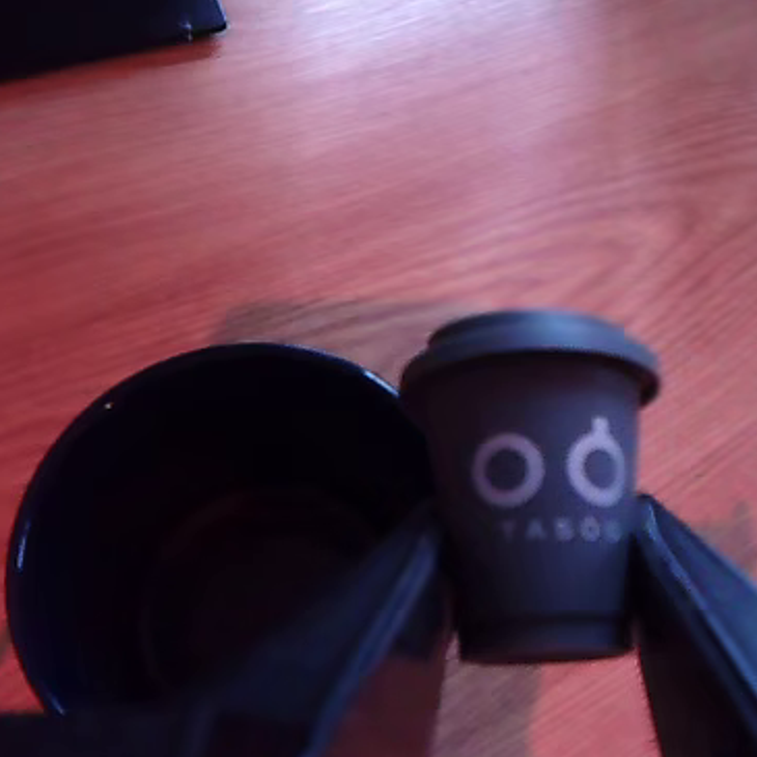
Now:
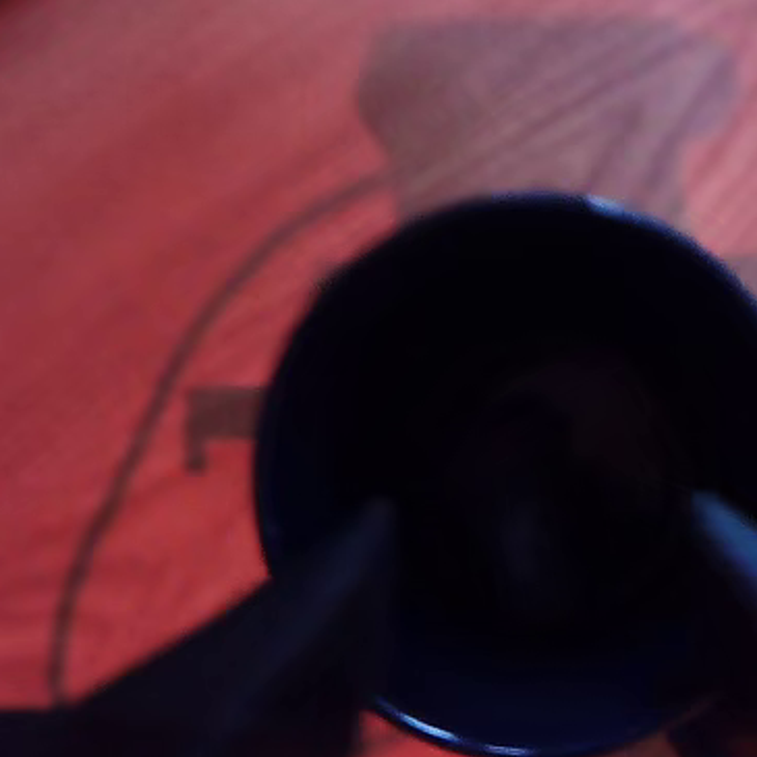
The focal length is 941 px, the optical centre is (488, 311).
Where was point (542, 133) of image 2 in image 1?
[341, 333]
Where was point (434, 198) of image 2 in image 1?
hidden
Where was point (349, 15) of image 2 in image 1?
[208, 205]
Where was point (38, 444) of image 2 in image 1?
out of view
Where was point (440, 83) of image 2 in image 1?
[268, 275]
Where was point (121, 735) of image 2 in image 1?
on the gripper
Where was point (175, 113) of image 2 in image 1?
[31, 241]
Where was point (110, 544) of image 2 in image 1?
out of view
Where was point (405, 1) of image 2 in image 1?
[257, 206]
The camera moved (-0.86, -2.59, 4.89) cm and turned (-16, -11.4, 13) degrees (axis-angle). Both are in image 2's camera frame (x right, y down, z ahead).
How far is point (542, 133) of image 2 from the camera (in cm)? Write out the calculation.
Match in image 1: (341, 333)
Lens distortion: small
With the camera's turn undone = (341, 333) rotated by (16, 11.4, -13) degrees = (506, 80)
Disparity in y = 80 - 133 = -53 px
Pixels from centre = 80 - 311 = -231 px
Depth = (focal length * move down - pixels from centre * move ahead) / disparity = (941 * (-2.59) - (-231) * 4.89) / (-53) = (-2437.19 - (-1129.59)) / (-53) = -1307.6 / (-53) = 24.7 cm
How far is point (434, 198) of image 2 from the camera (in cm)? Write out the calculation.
Match in image 1: hidden, so can't triangulate
Depth by eye ~ 25.1 cm
